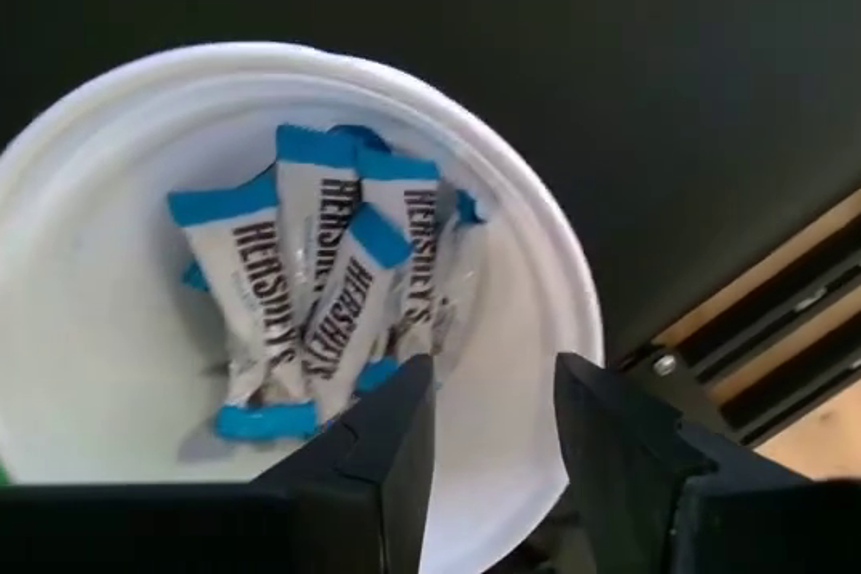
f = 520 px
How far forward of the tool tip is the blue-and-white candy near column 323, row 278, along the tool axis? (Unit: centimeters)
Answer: 6.3
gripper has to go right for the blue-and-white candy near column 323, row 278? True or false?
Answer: False
